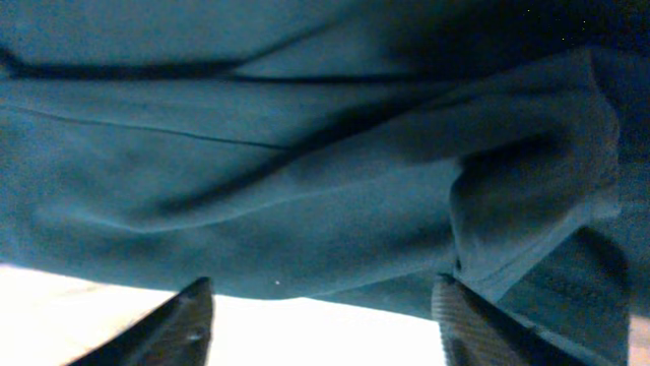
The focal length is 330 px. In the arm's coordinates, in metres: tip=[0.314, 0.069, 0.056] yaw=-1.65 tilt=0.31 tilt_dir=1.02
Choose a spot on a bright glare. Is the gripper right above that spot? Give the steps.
Bright glare: at (64, 313)
Spot straight below the gripper: (363, 213)
Offset right in the image ≈ -0.239 m
Offset up in the image ≈ -0.117 m
Image right, in the arm's axes = (cos(yaw), sin(yaw)) = (cos(-1.65), sin(-1.65)) = (-0.079, -0.997)
Image up, in the arm's axes = (-sin(yaw), cos(yaw)) = (0.997, -0.079)
Move = offset right × image right + offset up × image up = -0.239 × (-0.079, -0.997) + (-0.117) × (0.997, -0.079) = (-0.098, 0.248) m
Goal = tip + move = (0.314, 0.069) + (-0.098, 0.248) = (0.216, 0.317) m
Length of the move = √((-0.098)² + 0.248²) = 0.267 m
Lined up (within 0.02 m)? 0.267 ≥ 0.02, so no
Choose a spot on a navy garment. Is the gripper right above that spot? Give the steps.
Navy garment: at (330, 150)
Spot straight below the gripper: (363, 213)
Offset right in the image ≈ -0.015 m
Offset up in the image ≈ 0.031 m
Image right, in the arm's axes = (cos(yaw), sin(yaw)) = (cos(-1.65), sin(-1.65)) = (-0.079, -0.997)
Image up, in the arm's axes = (-sin(yaw), cos(yaw)) = (0.997, -0.079)
Move = offset right × image right + offset up × image up = -0.015 × (-0.079, -0.997) + 0.031 × (0.997, -0.079) = (0.032, 0.013) m
Goal = tip + move = (0.314, 0.069) + (0.032, 0.013) = (0.346, 0.082) m
Length of the move = √(0.032² + 0.013²) = 0.035 m
Lined up (within 0.02 m)? 0.035 ≥ 0.02, so no
